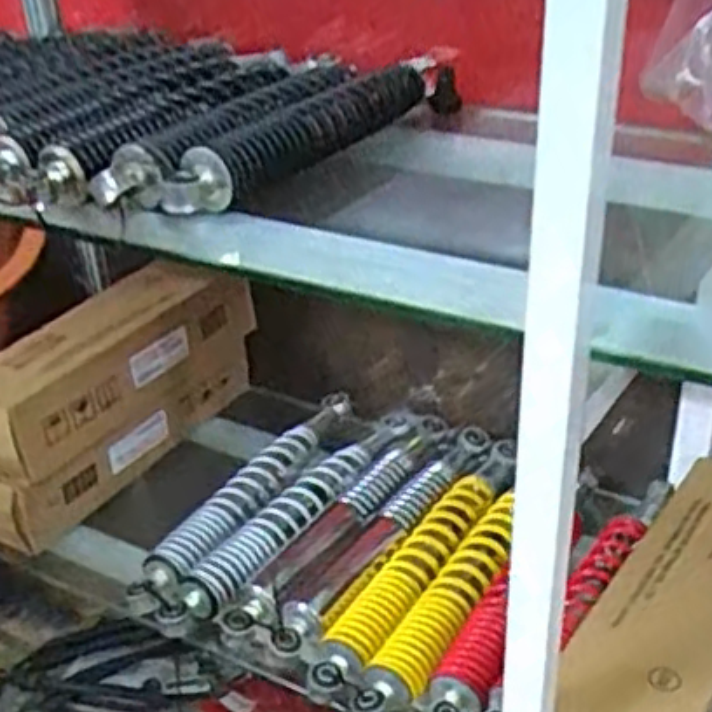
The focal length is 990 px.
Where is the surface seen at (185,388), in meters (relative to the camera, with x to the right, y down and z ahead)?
(-0.177, 0.035, 1.038)

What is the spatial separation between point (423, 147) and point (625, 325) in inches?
12.97

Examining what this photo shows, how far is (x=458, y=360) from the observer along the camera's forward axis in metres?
1.12

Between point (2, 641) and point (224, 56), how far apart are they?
99.7 centimetres

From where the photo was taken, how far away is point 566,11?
1.309 ft

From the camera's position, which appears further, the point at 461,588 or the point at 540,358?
the point at 461,588

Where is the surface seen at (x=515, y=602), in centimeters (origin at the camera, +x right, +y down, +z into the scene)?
(9.1, 14.0, 54.8)

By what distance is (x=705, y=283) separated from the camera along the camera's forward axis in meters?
0.74

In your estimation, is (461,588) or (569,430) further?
(461,588)

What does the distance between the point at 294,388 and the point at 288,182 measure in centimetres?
43.9

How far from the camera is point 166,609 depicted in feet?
2.64

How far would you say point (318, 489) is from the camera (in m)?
0.94

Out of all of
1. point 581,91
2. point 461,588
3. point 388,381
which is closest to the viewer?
point 581,91

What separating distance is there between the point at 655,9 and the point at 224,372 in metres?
0.57

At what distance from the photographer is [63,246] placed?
1040 mm

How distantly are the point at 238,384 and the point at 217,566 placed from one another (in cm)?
31.5

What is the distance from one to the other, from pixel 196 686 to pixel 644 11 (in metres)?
0.86

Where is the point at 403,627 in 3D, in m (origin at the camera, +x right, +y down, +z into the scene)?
(0.038, 0.216, 0.770)

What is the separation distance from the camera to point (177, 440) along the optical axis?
1.12m

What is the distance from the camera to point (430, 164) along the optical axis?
0.80 m

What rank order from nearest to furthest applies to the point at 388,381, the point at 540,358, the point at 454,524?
1. the point at 540,358
2. the point at 454,524
3. the point at 388,381

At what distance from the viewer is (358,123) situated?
772mm
